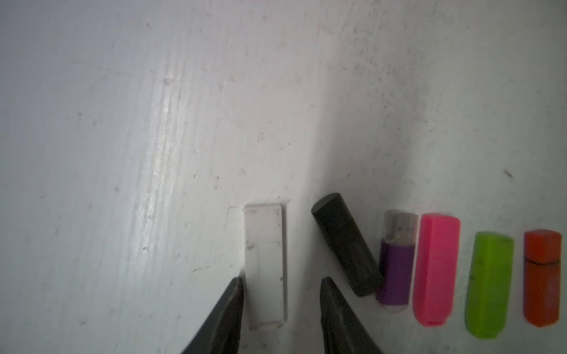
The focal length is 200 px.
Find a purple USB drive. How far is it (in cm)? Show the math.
Pixel: (400, 223)
Edge pixels: (391, 309), (401, 211)
Size in the image = √((401 - 391)² + (309 - 211)²) = 99 px
True size ≈ 4.8 cm
Distance = focal length × true size / size in the image = 200 × 4.8 / 99 = 9.7 cm
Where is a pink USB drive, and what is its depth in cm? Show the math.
Pixel: (440, 230)
Edge pixels: (430, 326), (441, 214)
Size in the image = √((441 - 430)² + (326 - 214)²) = 113 px
True size ≈ 5.8 cm
Distance = focal length × true size / size in the image = 200 × 5.8 / 113 = 10.3 cm
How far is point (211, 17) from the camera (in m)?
0.091
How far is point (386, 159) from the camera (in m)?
0.109
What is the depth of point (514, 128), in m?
0.121
